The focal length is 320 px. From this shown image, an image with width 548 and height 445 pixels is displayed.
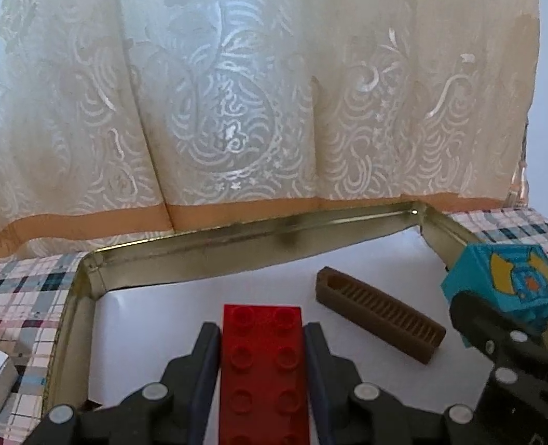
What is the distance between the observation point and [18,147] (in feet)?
0.783

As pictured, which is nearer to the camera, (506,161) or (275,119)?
(275,119)

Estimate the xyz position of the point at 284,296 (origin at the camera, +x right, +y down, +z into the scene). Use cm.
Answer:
(0.7, 5.3, 22.4)

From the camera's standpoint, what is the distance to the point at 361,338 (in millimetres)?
190

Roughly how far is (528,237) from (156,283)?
432 millimetres

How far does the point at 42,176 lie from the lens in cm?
25.6

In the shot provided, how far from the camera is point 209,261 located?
234mm

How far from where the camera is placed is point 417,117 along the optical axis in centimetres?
28.6

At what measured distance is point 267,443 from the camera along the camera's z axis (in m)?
0.080

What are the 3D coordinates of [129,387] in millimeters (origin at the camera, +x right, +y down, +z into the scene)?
(-82, 93, 150)

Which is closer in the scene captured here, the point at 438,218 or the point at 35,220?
the point at 438,218

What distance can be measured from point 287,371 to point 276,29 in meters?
0.235

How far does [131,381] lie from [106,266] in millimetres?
87

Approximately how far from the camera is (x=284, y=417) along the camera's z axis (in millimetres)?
86

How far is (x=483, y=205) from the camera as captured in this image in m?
0.368

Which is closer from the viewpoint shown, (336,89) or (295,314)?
(295,314)

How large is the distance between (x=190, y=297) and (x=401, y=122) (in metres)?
0.251
